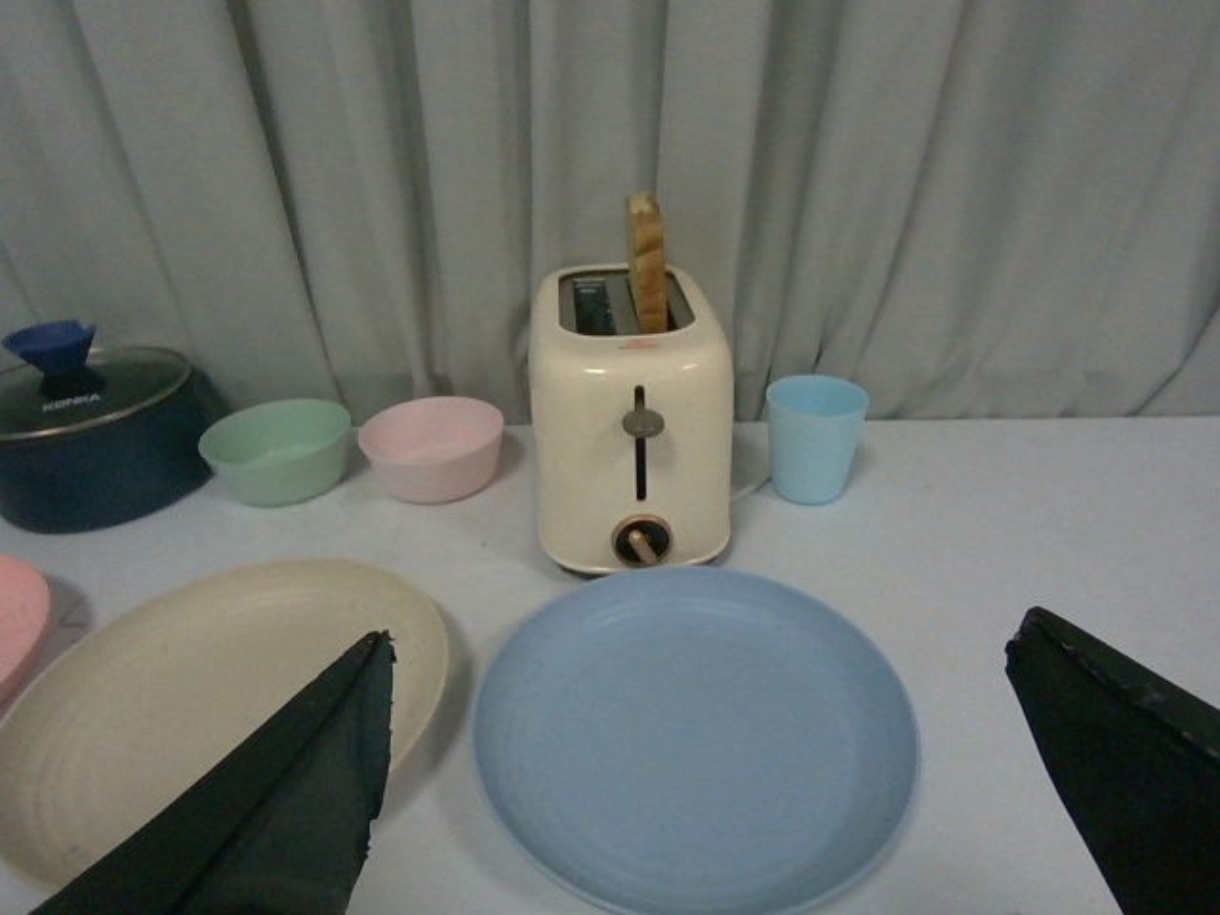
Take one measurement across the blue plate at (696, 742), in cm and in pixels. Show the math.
Real size ≈ 22.3 cm
Edges: (473, 740), (917, 740)
Size in the image = 917 − 473 = 444 px
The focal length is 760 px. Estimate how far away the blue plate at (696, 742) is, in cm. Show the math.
Distance from the camera = focal length × real size ÷ size in the image = 760 × 22.3 ÷ 444 = 38.2 cm
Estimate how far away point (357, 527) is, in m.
0.60
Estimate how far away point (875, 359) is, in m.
0.69
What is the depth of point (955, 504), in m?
0.61
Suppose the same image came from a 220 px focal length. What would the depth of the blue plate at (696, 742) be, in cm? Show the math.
Distance from the camera = focal length × real size ÷ size in the image = 220 × 22.3 ÷ 444 = 11.0 cm
